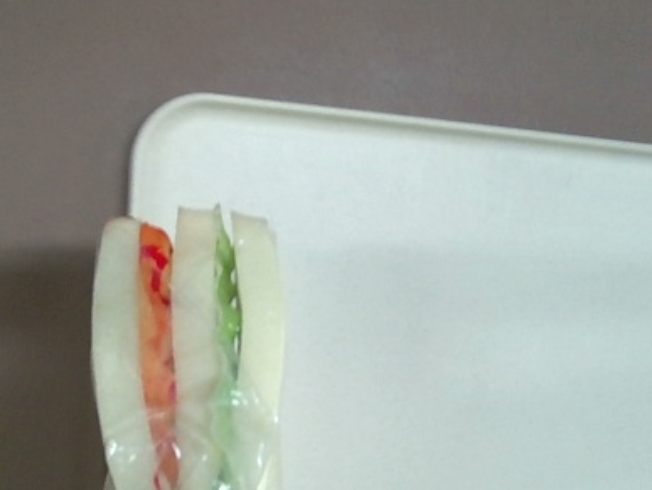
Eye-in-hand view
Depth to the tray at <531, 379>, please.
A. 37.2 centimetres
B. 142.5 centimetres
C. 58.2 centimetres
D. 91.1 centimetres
A.
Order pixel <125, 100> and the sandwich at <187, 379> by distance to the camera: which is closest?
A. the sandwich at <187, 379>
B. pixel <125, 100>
A.
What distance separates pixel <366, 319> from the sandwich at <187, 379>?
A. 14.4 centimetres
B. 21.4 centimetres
B.
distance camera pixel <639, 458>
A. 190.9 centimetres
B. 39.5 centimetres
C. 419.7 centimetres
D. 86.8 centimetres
B.
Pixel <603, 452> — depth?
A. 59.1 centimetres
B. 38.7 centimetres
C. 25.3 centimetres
B.
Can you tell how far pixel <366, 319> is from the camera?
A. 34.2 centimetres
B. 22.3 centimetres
A.
